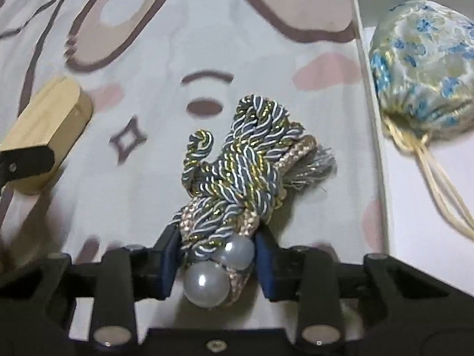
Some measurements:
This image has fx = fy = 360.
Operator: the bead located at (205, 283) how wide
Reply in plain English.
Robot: That'd be about 16 mm.
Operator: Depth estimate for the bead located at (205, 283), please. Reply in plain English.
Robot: 116 mm from the camera.
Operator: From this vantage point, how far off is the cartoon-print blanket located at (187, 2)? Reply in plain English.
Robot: 291 mm from the camera.
